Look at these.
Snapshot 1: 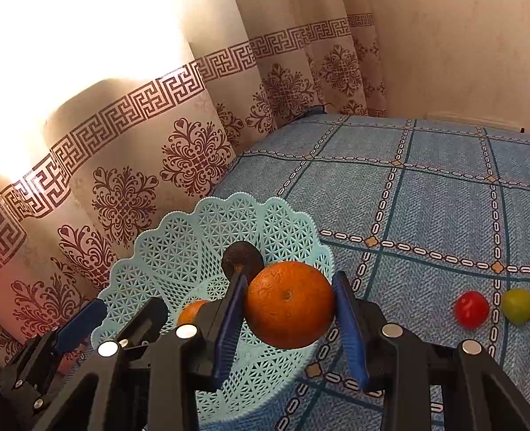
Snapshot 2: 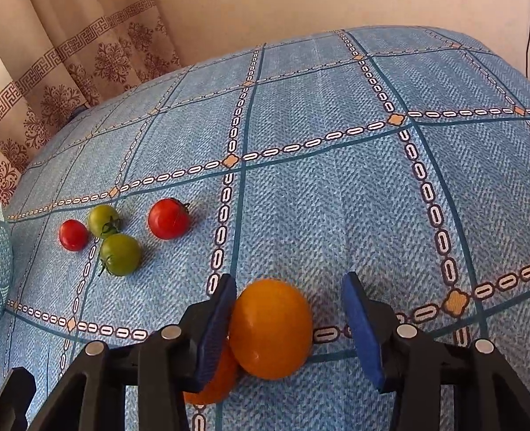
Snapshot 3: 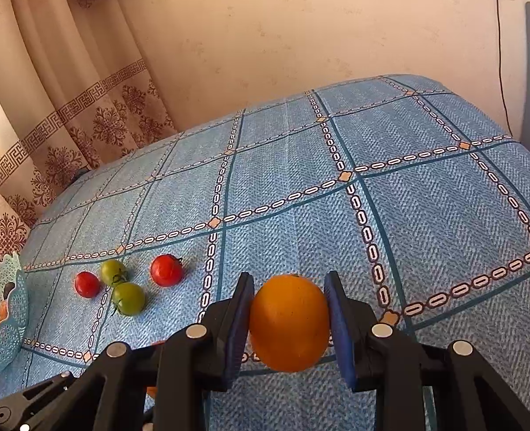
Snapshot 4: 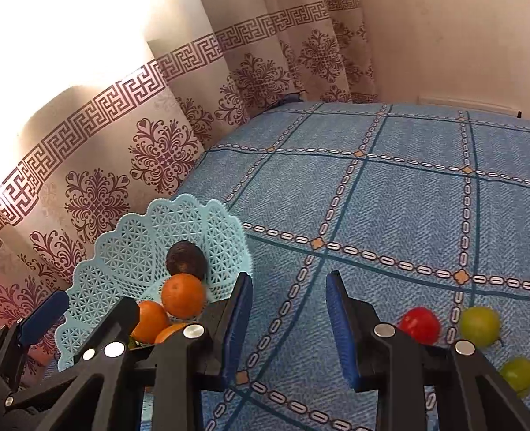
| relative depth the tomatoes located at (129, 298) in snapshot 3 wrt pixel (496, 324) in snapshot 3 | 10 cm. |
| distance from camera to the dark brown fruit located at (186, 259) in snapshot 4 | 24 cm. |
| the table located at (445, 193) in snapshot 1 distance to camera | 25 cm. |
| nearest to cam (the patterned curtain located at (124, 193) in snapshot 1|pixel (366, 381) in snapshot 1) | Pixel (366, 381) in snapshot 1. |
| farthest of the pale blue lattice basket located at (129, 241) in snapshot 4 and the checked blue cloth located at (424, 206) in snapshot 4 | The pale blue lattice basket. |
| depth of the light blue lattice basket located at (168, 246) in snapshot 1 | 28 cm. |
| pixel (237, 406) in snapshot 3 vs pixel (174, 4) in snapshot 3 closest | Pixel (237, 406) in snapshot 3. |
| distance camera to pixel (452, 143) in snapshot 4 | 27 cm. |
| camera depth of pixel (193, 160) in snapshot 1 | 40 cm. |
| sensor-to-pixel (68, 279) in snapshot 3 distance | 28 cm. |
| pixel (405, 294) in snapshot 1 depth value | 19 cm. |
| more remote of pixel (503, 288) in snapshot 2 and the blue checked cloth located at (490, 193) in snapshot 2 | The blue checked cloth located at (490, 193) in snapshot 2. |
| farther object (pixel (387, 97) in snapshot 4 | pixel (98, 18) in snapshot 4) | Pixel (387, 97) in snapshot 4. |
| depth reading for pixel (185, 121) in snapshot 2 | 27 cm. |
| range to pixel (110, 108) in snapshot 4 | 33 cm. |
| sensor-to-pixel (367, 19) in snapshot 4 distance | 74 cm. |
